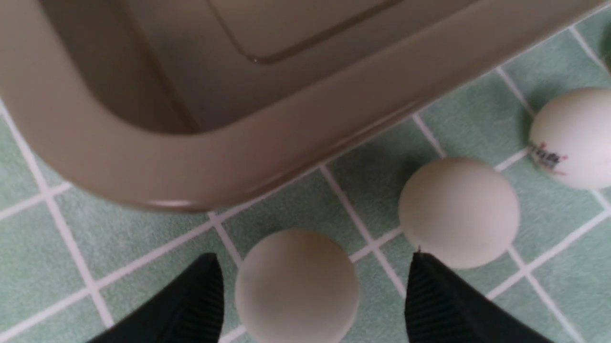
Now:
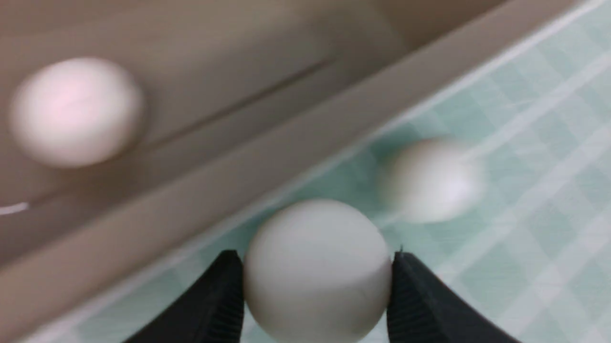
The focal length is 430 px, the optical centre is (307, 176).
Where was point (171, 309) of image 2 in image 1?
on the gripper
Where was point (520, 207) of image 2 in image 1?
out of view
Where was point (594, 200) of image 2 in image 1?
out of view
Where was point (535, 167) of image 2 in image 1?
out of view
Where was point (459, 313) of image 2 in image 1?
on the gripper
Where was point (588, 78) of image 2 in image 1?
out of view
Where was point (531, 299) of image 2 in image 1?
out of view
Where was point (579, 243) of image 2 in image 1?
out of view
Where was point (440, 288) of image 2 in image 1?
on the gripper
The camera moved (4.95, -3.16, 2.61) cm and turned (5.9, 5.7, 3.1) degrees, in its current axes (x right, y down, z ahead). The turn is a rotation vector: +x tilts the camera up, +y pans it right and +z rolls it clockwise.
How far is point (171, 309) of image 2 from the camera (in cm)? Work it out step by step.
Match in image 1: it moves with the camera, so can't triangulate
Depth ≈ 8.5 cm
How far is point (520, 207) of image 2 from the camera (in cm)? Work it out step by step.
Match in image 1: out of view, so can't triangulate
Depth ≈ 19.8 cm
